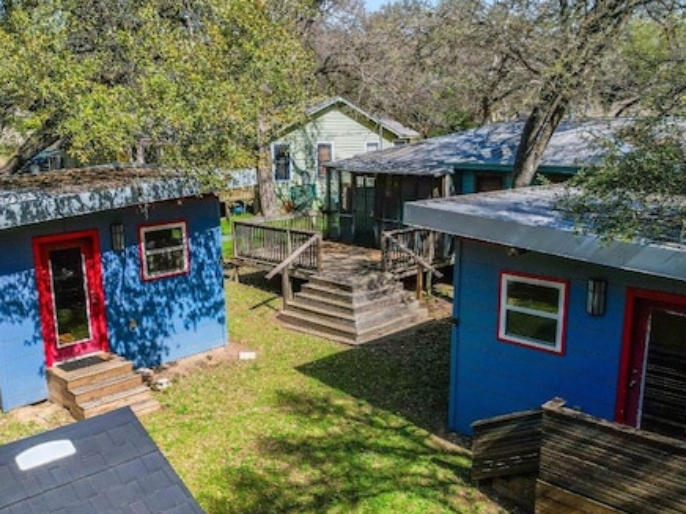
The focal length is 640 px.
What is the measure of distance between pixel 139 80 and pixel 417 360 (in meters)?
6.86

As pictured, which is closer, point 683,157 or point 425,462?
point 683,157

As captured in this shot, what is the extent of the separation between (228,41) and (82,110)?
2.95 meters

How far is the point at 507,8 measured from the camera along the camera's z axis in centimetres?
1345

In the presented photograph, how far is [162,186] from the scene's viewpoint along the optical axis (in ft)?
33.6

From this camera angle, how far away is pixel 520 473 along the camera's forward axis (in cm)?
712

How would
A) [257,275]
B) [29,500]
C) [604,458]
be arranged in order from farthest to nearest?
[257,275]
[604,458]
[29,500]

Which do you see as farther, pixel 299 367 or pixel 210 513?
pixel 299 367

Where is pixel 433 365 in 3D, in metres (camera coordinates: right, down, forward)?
(1.63, 1.97, 11.49)

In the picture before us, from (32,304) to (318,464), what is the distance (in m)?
4.99

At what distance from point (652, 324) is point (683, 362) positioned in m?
0.50

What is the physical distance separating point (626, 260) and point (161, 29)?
29.4ft

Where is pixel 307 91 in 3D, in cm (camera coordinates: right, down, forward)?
(-78, -361, 1400)

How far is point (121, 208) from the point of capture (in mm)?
10300

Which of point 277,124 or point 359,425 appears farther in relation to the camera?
point 277,124

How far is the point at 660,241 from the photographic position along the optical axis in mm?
6400

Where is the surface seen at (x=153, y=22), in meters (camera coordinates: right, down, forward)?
(-3.40, -4.19, 11.44)

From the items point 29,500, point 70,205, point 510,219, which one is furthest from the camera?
point 70,205

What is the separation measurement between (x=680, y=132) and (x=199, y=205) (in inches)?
306

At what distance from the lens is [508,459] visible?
717 centimetres

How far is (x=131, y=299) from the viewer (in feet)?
35.6

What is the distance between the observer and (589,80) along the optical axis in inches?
456

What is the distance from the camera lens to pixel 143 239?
10.9 m
